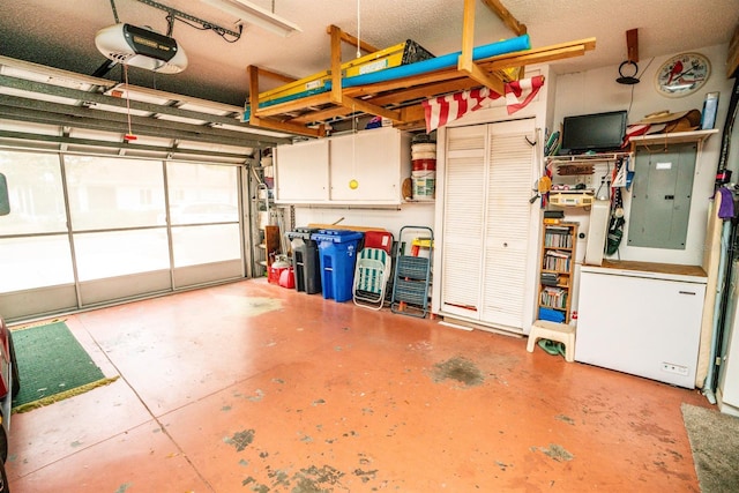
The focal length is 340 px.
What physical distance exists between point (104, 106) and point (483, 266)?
4.53 metres

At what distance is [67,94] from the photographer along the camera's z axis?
3.18m

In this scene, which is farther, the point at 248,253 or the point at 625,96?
the point at 248,253

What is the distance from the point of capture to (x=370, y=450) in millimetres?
2105

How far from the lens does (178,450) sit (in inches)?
83.6

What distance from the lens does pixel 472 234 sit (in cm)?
393

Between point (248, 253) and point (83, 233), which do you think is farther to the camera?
point (248, 253)

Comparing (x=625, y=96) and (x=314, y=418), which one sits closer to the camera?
(x=314, y=418)

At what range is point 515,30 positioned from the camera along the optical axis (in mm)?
2658

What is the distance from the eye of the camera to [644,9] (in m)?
2.44

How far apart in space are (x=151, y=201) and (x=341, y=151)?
322 cm

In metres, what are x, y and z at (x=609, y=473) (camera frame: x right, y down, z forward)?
(1.35, 1.28, 1.92)

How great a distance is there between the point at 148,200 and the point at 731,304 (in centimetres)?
702

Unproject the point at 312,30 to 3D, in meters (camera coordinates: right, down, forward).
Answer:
(-0.47, -1.79, 2.82)

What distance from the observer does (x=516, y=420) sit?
2375 mm

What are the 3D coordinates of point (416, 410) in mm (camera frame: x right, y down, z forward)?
(342, 1200, 2492)

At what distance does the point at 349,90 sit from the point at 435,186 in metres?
1.74

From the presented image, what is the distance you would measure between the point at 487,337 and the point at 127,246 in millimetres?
5429

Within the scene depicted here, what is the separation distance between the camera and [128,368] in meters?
3.17

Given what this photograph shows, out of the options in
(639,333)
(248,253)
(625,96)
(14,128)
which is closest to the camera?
(639,333)

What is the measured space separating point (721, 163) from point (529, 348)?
228cm

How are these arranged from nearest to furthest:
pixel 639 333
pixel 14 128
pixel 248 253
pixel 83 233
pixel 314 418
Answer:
pixel 314 418, pixel 639 333, pixel 14 128, pixel 83 233, pixel 248 253

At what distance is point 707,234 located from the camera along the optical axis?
291cm
